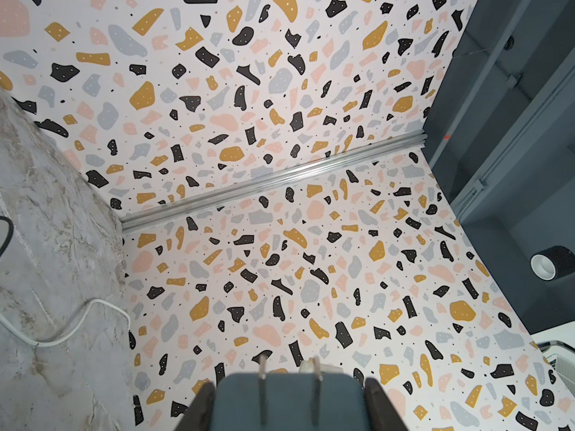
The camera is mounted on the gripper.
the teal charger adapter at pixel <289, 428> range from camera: 7.3 cm
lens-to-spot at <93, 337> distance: 52.7 cm
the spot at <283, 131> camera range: 81.7 cm
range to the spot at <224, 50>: 59.5 cm
